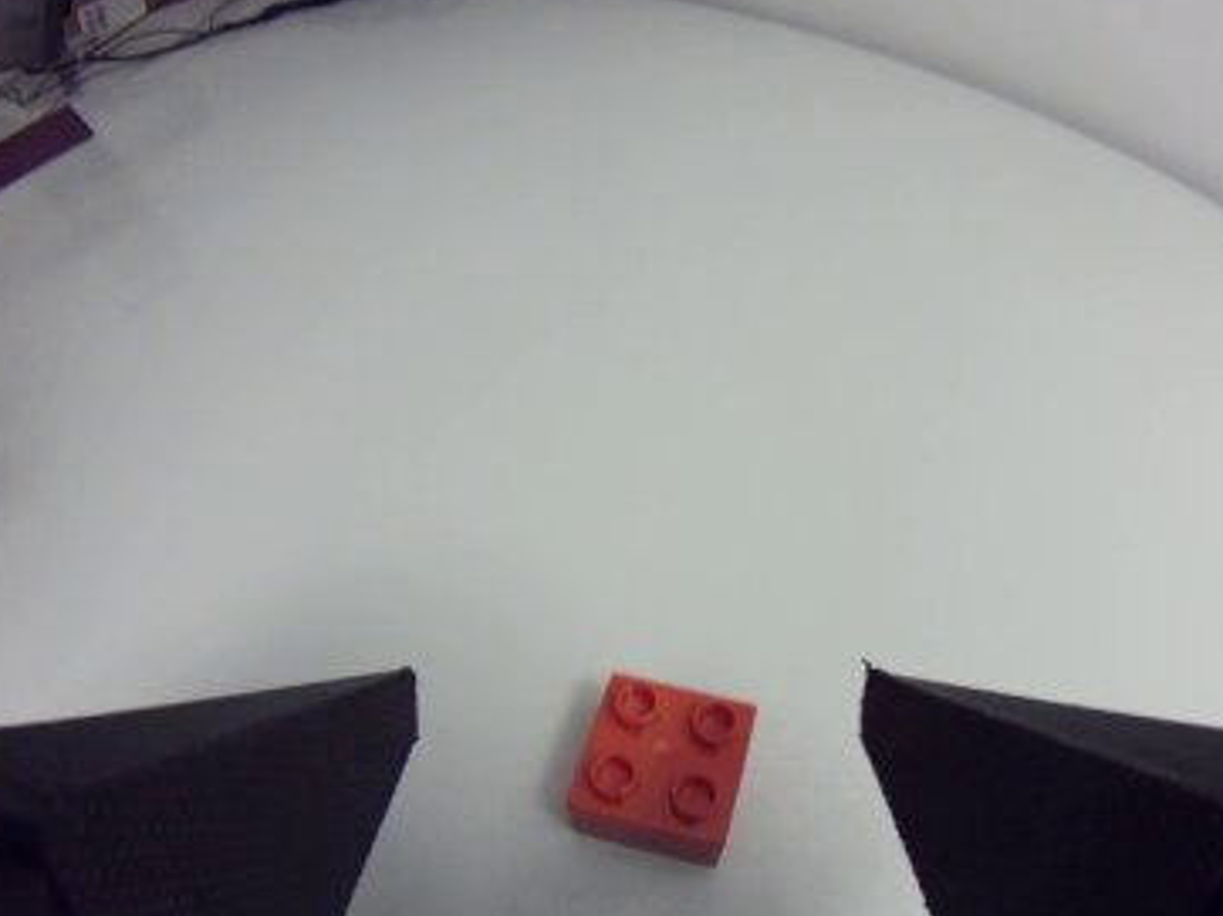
Q1. Looking at the loose red brick at (663, 762), how wide is it (m)? Round it. Number only.
A1. 0.03

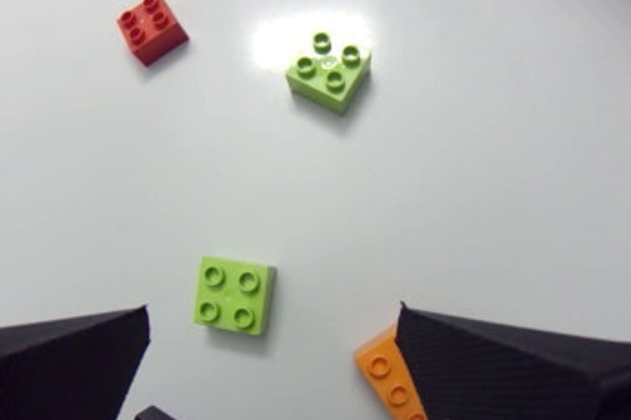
Q2. Looking at the small green brick at (235, 295), how wide is it (m)? Round it. Number only.
A2. 0.03

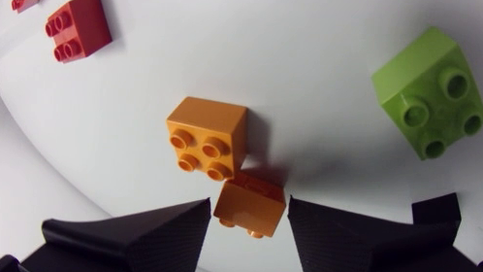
Q3. Looking at the small orange brick at (250, 210), how wide is it (m)? Round it. Number only.
A3. 0.04

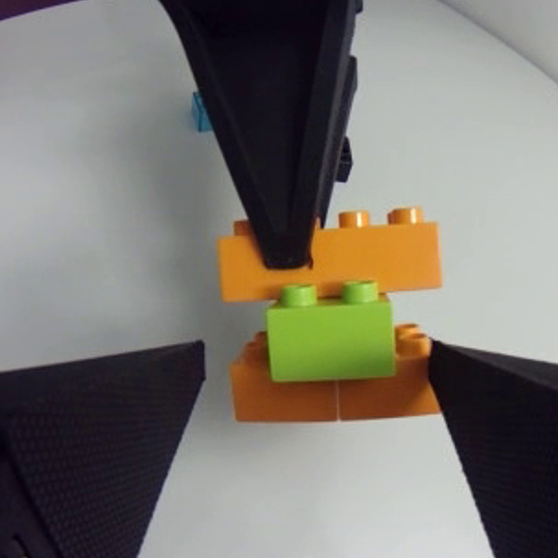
Q4. Looking at the green brick at (330, 339), how wide is it (m)? Round it. Number only.
A4. 0.02

